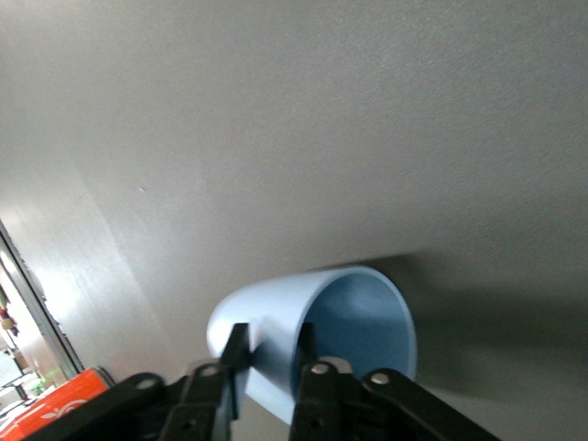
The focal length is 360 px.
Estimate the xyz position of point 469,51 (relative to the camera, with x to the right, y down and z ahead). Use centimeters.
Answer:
(6.1, -6.1, 12.5)

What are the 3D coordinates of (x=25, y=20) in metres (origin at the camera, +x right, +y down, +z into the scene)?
(-0.284, -0.213, 0.371)

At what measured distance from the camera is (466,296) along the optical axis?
6.25 inches

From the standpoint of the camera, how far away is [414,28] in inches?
5.27

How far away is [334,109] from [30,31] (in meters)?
0.389

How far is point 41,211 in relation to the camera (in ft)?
2.105

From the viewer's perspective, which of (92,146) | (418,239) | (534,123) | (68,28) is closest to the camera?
(534,123)

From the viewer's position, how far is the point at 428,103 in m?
0.140

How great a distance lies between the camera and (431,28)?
5.12 inches

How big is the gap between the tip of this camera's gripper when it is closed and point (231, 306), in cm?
4.8

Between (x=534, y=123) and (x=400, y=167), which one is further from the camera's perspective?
(x=400, y=167)

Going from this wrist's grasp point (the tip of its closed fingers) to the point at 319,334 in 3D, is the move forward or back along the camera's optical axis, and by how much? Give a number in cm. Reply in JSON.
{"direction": "forward", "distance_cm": 5.3}

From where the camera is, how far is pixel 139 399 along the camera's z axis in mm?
105

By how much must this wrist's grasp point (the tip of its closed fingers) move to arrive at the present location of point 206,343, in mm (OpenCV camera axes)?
(-83, 60, 203)

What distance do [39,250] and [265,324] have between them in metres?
0.846

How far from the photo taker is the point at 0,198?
886 millimetres

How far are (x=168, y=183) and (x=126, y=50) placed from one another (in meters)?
0.105

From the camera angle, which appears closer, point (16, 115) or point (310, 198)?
point (310, 198)

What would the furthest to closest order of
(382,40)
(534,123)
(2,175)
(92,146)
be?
(2,175) → (92,146) → (382,40) → (534,123)

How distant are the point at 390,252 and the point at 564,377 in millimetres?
86

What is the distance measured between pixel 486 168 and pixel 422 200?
30 millimetres

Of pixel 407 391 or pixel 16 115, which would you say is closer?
pixel 407 391

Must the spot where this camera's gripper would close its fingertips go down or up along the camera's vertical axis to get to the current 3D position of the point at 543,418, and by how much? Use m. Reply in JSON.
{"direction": "down", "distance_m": 0.023}

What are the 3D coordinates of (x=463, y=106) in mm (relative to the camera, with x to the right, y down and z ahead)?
(62, -44, 132)

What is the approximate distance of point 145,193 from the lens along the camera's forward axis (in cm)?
33.4

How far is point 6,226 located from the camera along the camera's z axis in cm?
99.5

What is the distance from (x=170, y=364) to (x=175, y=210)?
0.873ft
